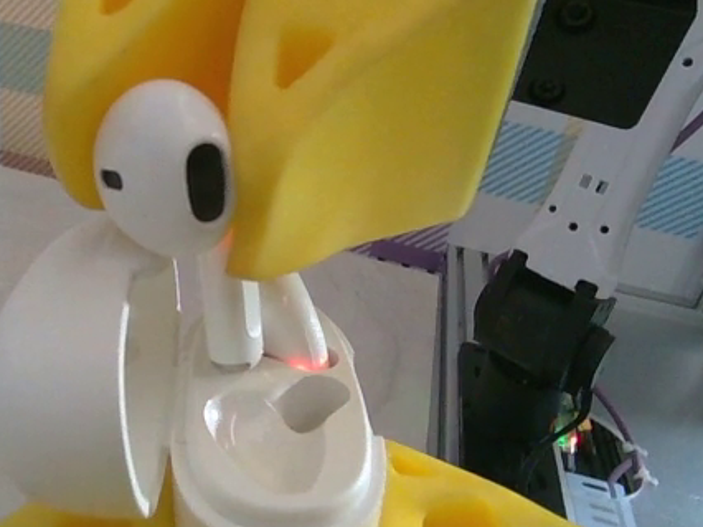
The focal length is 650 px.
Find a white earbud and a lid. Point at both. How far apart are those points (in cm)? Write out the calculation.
White earbud: pixel (162, 147), depth ≈ 5.1 cm
Lid: pixel (81, 359), depth ≈ 5.6 cm
Difference in the image plane ≈ 1.9 cm
Depth difference = 5.6 − 5.1 = 0.5 cm
Total distance = √(difference in the image plane² + depth difference²) = √(1.9² + 0.5²) = 2.0 cm
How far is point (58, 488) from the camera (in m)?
0.058
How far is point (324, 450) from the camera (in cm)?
6.4
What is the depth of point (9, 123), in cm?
88.5
